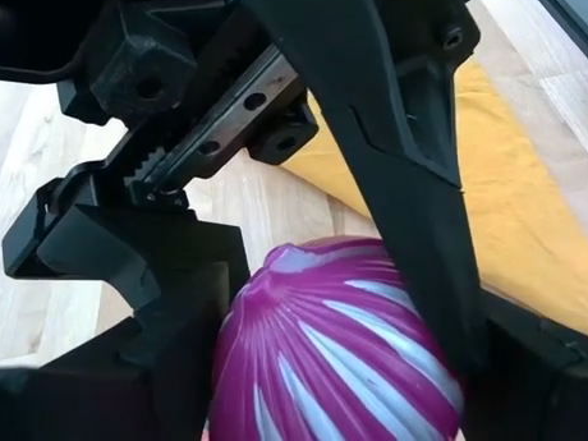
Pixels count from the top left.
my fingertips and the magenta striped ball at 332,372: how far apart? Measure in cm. 3.9 centimetres
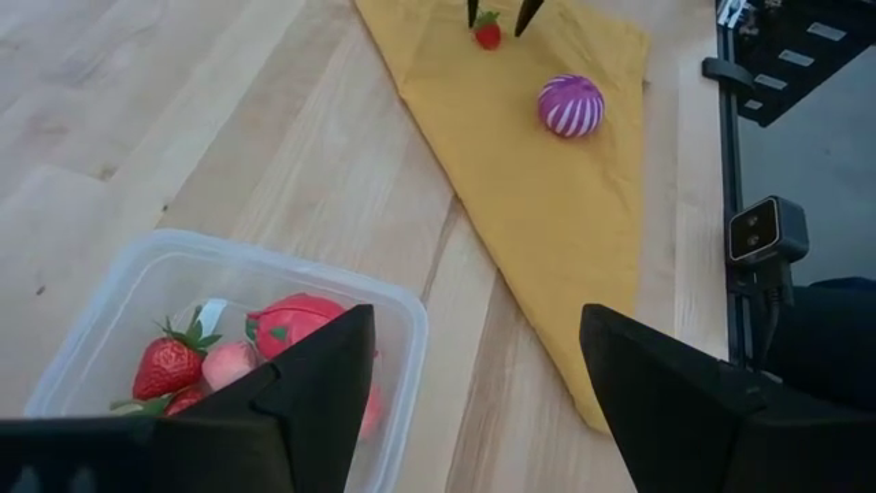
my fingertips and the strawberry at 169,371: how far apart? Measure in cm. 20.5 centimetres
